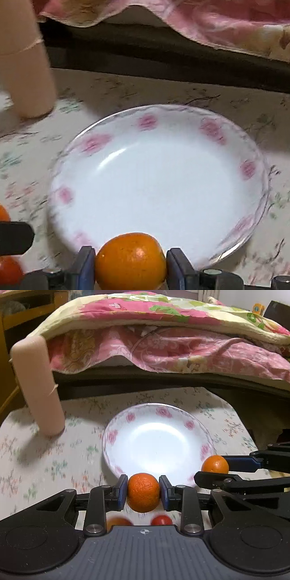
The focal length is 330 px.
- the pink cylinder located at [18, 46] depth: 12.8 inches.
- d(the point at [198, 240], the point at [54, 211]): 4.5 inches.
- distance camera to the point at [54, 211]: 9.8 inches.
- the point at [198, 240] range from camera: 9.7 inches.
